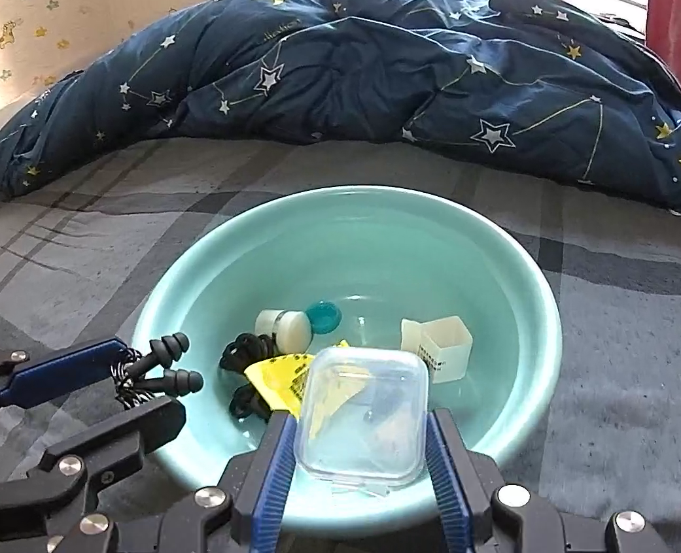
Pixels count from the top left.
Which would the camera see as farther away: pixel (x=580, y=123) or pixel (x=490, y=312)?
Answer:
pixel (x=580, y=123)
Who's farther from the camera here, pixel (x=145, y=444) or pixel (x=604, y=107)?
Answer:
pixel (x=604, y=107)
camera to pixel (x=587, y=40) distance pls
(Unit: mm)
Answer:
452
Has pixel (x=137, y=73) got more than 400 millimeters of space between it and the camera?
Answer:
Yes
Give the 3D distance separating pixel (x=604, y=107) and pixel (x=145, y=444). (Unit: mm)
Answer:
557
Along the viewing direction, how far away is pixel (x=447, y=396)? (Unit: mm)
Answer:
285
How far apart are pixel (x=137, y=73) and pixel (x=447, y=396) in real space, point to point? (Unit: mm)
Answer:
736
